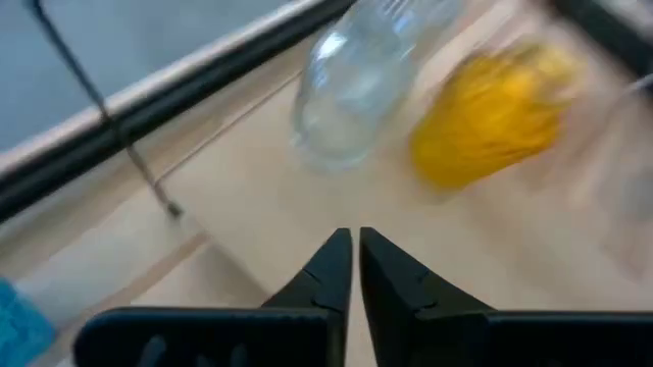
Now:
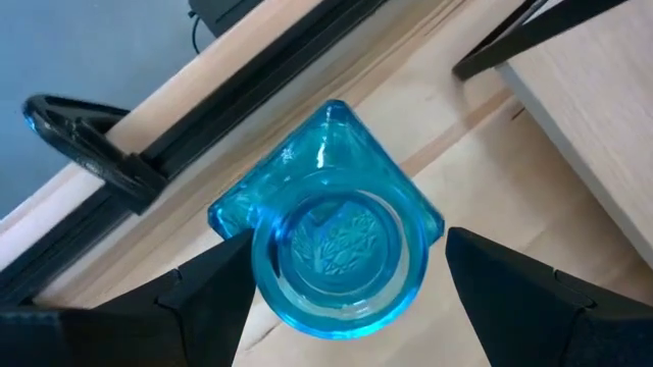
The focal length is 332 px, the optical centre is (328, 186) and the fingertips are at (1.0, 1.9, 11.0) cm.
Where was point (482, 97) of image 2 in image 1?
[191, 231]
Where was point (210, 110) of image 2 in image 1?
out of view
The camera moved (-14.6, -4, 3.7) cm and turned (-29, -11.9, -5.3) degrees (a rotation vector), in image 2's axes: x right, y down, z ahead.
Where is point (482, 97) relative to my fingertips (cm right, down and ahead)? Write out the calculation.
In image 1: (191, 231)
Lens distortion: small
Corrected for the turn = (191, 231) rotated by (29, 11.9, 5.3) degrees = (265, 49)
Parallax in x = 265 - 482 = -217 px
Pixels from centre = 265 - 328 = -63 px
Depth = (focal length * move right - pixels from centre * move ahead) / parallax = (332 * (-14.6) - (-63) * 3.7) / (-217) = (-4847.2 - (-233.1)) / (-217) = -4614.1 / (-217) = 21.3 cm
Right of the camera = (x - centre x) * depth / focal length = (482 - 328) * 21.3 / 332 = 9.9 cm
Down from the camera = (y - centre y) * depth / focal length = (97 - 186) * 21.3 / 332 = -5.7 cm
Offset = (right, down, depth) - fingertips = (9.9, -5.7, 21.3) - (1.0, 1.9, 11.0) = (8.9, -7.6, 10.3) cm
Would the fingertips close on that exact spot? no
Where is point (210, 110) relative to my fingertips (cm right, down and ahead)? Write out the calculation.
In image 1: out of view, so can't triangulate
Depth: about 18.4 cm
Right of the camera = (x - centre x) * depth / focal length = (210 - 328) * 18.4 / 332 = -6.5 cm
Down from the camera = (y - centre y) * depth / focal length = (110 - 186) * 18.4 / 332 = -4.2 cm
Offset = (right, down, depth) - fingertips = (-6.5, -4.2, 18.4) - (1.0, 1.9, 11.0) = (-7.5, -6.1, 7.4) cm
Would the fingertips close on that exact spot? no
